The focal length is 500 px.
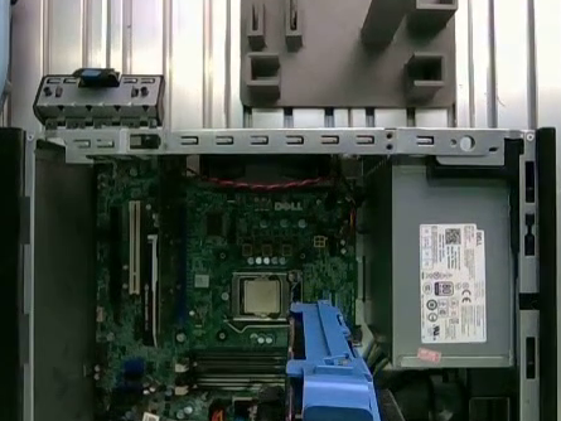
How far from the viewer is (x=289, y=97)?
476 mm

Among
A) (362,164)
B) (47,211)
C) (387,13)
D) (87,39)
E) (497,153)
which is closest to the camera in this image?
(497,153)

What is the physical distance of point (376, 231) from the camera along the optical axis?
0.401m

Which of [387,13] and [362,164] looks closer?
[387,13]

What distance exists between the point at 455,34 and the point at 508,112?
9.2 centimetres

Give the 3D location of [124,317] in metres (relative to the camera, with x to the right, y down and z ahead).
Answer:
(-0.145, 0.099, 0.467)

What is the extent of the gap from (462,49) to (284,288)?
0.947 ft

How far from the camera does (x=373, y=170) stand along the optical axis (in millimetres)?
410

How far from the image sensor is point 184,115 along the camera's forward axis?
48.8 cm

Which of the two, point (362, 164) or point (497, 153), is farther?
point (362, 164)

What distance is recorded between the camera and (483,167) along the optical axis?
309 mm

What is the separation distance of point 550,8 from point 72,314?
0.527 m

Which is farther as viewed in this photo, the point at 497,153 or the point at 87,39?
the point at 87,39

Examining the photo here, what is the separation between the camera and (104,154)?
31.5 cm

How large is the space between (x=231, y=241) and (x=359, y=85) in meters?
0.192

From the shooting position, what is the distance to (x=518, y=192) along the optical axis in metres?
0.310

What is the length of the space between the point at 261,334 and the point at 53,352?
0.175 metres

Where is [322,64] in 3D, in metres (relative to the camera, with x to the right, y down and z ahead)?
(0.040, -0.139, 0.476)

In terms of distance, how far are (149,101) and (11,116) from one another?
0.730 feet

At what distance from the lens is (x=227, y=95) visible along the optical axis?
0.487 meters

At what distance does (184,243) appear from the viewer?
460mm

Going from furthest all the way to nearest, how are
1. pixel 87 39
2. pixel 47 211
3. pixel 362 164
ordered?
pixel 87 39, pixel 362 164, pixel 47 211

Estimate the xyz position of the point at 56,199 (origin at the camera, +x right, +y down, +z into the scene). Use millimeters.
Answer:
(-163, -8, 368)
